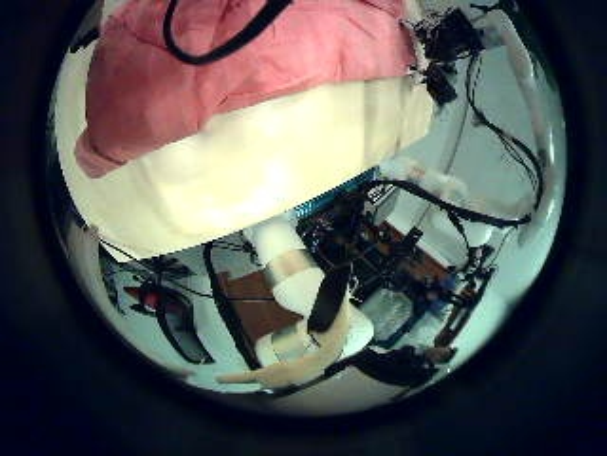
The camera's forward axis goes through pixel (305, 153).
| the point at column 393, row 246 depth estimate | 27.0 cm |
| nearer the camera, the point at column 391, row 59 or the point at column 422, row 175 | the point at column 391, row 59 |
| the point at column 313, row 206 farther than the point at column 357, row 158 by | 6.0 cm |
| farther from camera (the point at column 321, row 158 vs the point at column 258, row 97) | the point at column 321, row 158 |
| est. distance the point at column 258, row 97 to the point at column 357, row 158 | 26.1 cm |
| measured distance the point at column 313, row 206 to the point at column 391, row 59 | 42.9 cm |
